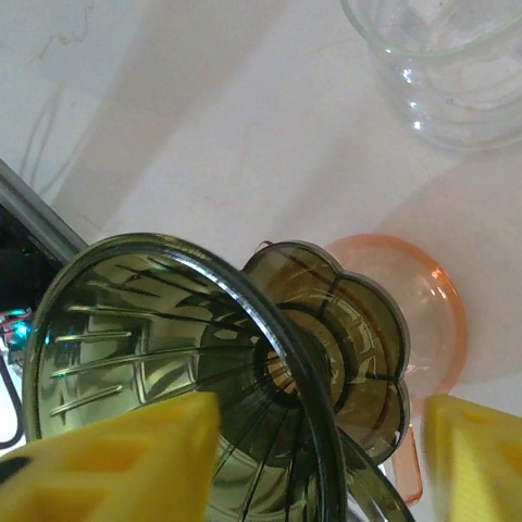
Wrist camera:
Determine the left-right offset of the dripper seen at column 176, row 370 from the fingertips.
A: 0.05 meters to the left
B: 0.05 meters to the right
A
Is the dripper seen at column 176, row 370 still farther away than 0.03 meters along the line the tool tip is pointing?
A: Yes
B: No
A
